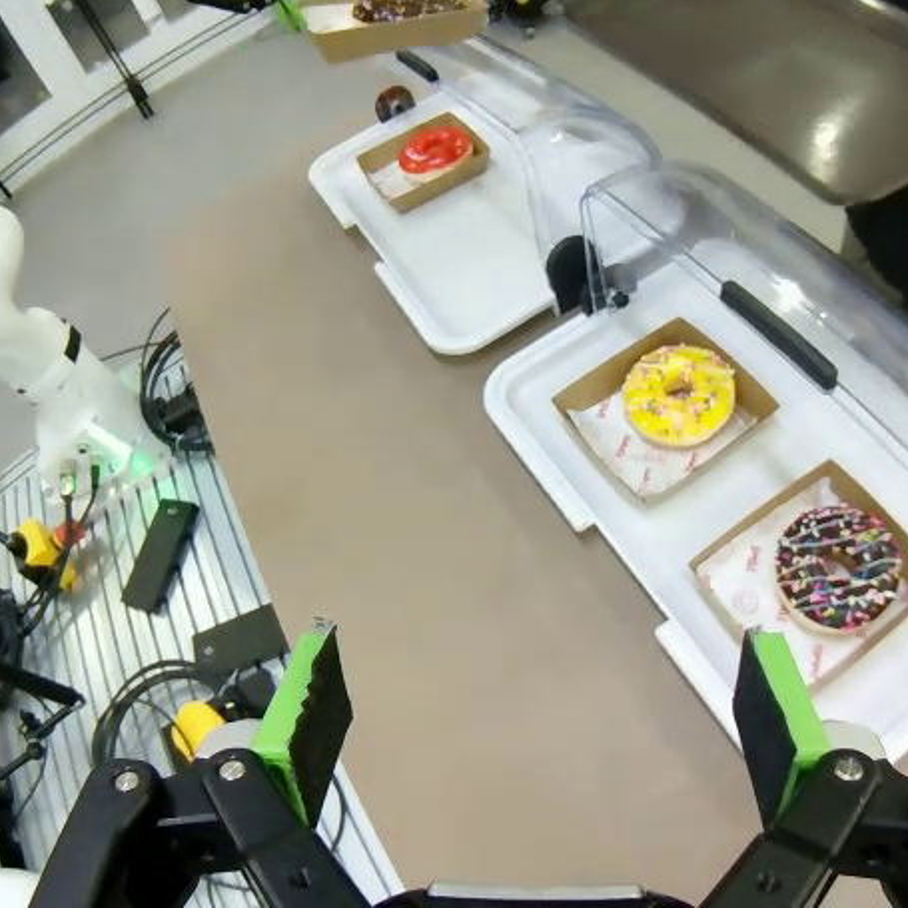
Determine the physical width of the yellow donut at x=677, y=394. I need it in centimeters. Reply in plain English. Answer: Side to side, the width of the yellow donut at x=677, y=394 is about 9.3 centimetres.
